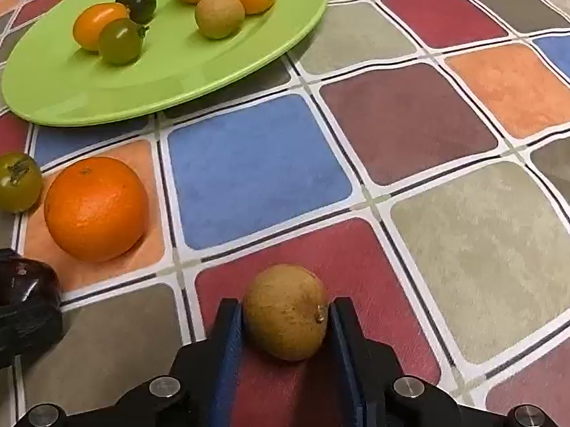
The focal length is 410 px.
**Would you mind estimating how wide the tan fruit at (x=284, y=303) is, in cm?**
Roughly 2.4 centimetres

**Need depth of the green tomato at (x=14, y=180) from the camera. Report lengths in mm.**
Roughly 153 millimetres

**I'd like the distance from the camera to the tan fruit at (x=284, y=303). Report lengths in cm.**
Roughly 10.9 centimetres

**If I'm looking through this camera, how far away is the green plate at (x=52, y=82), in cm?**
Roughly 21.2 centimetres

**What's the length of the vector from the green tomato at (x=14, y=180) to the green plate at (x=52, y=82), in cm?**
Roughly 8.9 centimetres

